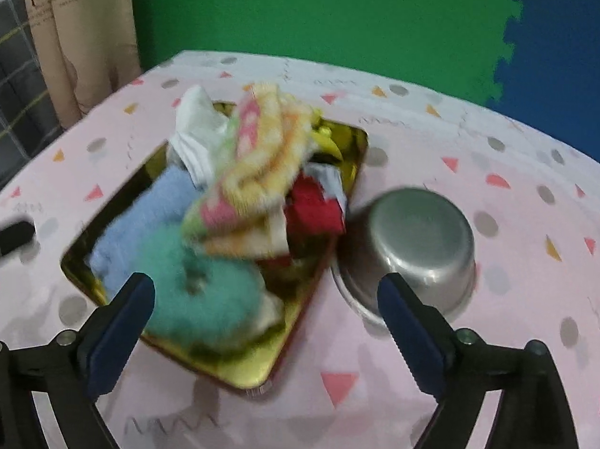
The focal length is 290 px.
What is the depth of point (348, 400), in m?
0.147
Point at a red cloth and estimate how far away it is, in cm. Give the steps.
Position in the image: (310, 215)
Endpoints: (312, 178), (315, 234)
Span in the image = sqrt((315 - 312)^2 + (234 - 178)^2) = 56 px
Actual span ≈ 3.4 cm
Depth = focal length * actual span / span in the image = 290 * 3.4 / 56 = 17.6 cm
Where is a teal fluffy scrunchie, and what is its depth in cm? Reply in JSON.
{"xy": [208, 299], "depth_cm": 15.6}
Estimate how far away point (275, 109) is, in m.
0.192
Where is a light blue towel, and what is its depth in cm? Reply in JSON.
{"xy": [165, 202], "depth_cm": 19.7}
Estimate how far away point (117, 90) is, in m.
0.602
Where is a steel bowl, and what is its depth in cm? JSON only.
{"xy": [411, 232], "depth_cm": 18.8}
